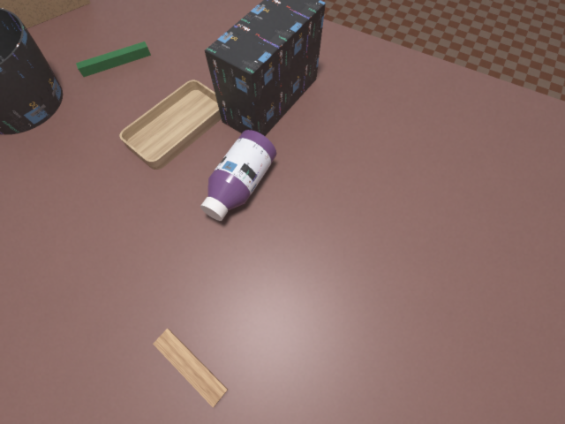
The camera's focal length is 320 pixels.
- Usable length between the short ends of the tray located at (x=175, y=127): 13.8 cm
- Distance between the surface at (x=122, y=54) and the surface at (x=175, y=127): 17.0 cm
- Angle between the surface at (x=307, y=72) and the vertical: 0 deg
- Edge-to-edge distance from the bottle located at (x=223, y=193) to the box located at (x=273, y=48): 1.9 cm
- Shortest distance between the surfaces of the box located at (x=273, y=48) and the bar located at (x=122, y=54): 18.9 cm
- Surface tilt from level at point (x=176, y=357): 0 deg
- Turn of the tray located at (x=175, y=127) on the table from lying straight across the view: 50 deg
